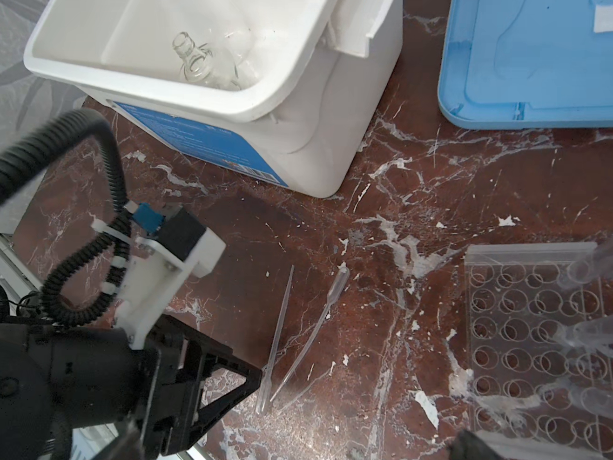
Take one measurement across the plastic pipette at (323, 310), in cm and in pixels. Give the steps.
True size: about 12.2 cm
Opposite edges: (284, 384), (347, 268)
Apparent size = sqrt((347 - 284)^2 + (384 - 268)^2) = 132 px
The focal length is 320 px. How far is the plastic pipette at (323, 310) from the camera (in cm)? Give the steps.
Depth = focal length * true size / apparent size = 320 * 12.2 / 132 = 29.6 cm
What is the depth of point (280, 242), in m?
0.346
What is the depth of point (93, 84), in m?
0.244
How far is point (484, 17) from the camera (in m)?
0.306
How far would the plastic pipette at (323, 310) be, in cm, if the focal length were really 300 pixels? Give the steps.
Depth = focal length * true size / apparent size = 300 * 12.2 / 132 = 27.7 cm
